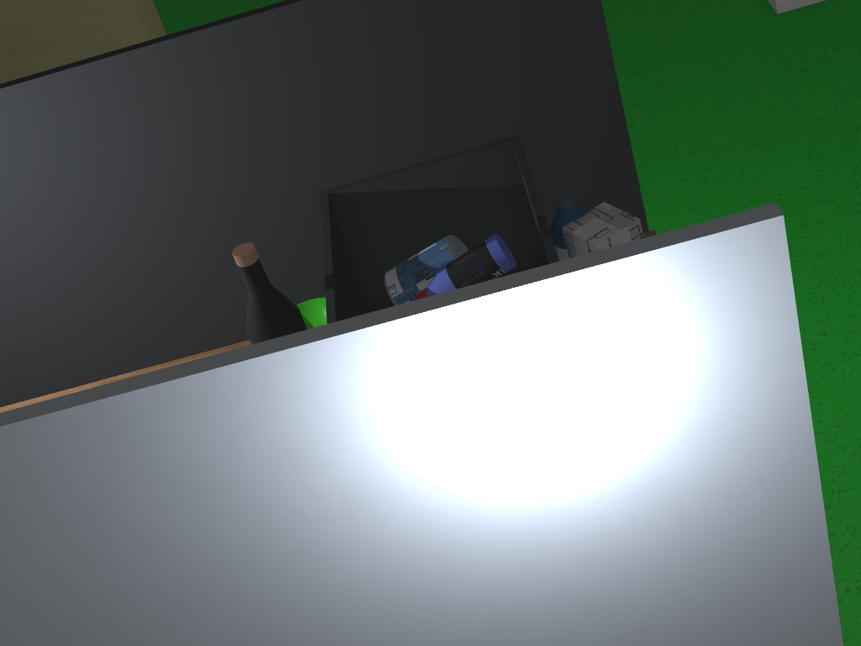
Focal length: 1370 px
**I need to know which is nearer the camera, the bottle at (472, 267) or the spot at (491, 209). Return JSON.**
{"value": "bottle at (472, 267)"}

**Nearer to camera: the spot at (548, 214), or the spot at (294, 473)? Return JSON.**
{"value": "spot at (294, 473)"}

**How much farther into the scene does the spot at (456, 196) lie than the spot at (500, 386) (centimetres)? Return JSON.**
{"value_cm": 86}

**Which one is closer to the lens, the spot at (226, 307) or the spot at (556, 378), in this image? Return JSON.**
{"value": "spot at (556, 378)"}

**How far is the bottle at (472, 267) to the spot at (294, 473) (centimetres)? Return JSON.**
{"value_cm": 62}

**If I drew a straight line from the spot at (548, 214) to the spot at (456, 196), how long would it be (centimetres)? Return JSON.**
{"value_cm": 31}

